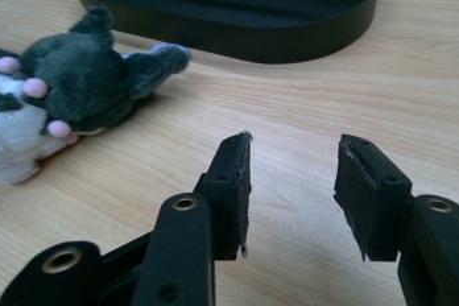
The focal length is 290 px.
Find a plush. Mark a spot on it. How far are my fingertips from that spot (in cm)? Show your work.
Where the fingertips would meet: at (293, 164), depth ≈ 11.2 cm
Plush: at (69, 91), depth ≈ 15.7 cm
Ahead = object depth - fingertip depth = 15.7 - 11.2 = 4.5 cm
Right of the fingertips ≈ -12.0 cm
Down from the fingertips ≈ -3.7 cm
Straight-line distance = sqrt(ahead^2 + right^2 + down^2) = sqrt(4.5^2 + (-12.0)^2 + (-3.7)^2) = 13.3 cm
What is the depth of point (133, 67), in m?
0.175
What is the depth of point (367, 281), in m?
0.123
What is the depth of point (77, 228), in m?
0.150
